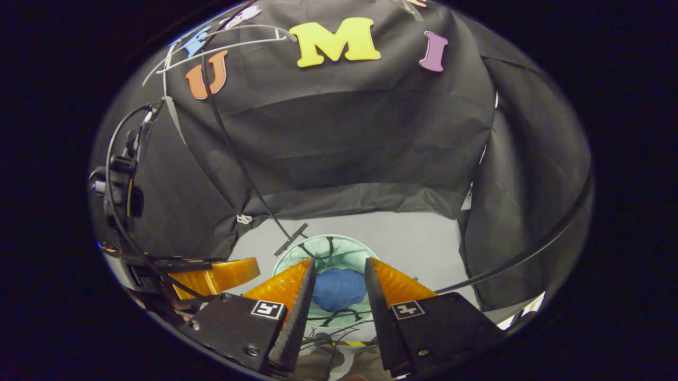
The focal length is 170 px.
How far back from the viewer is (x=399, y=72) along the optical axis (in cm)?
46.8

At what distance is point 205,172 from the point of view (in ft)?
2.209

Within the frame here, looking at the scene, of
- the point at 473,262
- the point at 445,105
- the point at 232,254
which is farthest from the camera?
the point at 232,254

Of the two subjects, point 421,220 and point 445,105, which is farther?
point 421,220

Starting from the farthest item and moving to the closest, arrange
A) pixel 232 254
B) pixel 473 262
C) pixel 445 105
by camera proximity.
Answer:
pixel 232 254 → pixel 473 262 → pixel 445 105

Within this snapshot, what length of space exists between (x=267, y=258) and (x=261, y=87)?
1.118 m

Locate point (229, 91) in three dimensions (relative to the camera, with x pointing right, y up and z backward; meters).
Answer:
(-0.457, 0.483, -0.458)

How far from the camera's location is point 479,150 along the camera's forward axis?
632mm

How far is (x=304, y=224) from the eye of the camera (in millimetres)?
1079

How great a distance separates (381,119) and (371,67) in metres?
0.268

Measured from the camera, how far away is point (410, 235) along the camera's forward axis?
0.969 metres

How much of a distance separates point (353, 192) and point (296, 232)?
47.2 centimetres

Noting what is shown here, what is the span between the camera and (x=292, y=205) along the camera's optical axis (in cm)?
98.4

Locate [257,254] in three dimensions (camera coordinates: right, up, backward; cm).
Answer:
(-58.0, -47.9, -101.4)

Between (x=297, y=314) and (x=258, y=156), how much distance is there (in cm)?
78.2

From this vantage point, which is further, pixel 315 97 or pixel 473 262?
pixel 473 262

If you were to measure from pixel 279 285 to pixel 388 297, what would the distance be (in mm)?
76

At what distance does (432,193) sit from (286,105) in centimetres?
98.8

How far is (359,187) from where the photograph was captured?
96.7cm

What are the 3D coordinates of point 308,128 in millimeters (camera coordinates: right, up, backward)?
(-133, 318, -657)

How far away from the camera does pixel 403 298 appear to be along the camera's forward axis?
8.2cm

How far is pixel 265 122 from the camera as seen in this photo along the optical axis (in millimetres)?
600

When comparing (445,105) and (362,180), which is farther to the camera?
(362,180)
